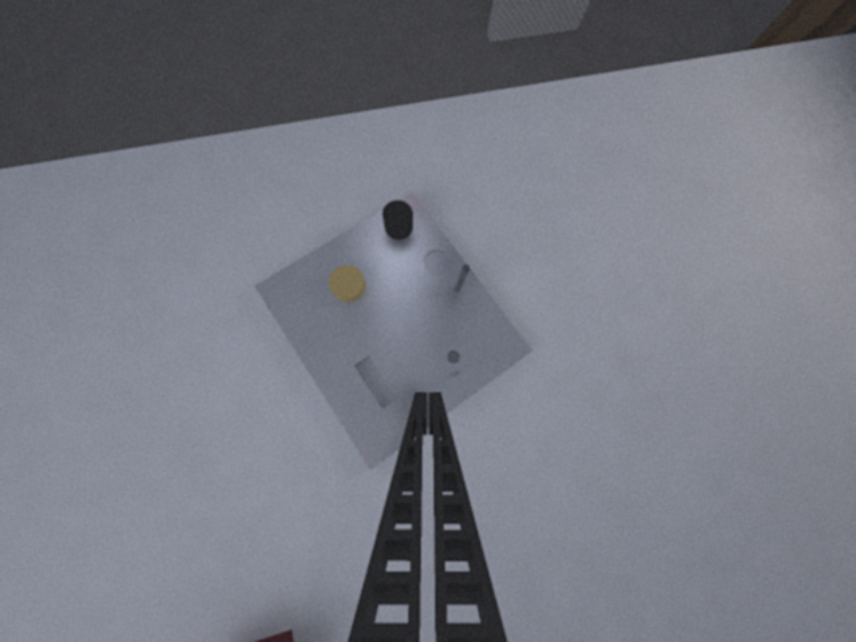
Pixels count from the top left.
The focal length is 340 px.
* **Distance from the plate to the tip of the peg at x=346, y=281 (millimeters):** 11
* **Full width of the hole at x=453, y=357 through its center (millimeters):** 12
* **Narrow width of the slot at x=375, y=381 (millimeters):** 16
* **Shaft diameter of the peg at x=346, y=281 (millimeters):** 32
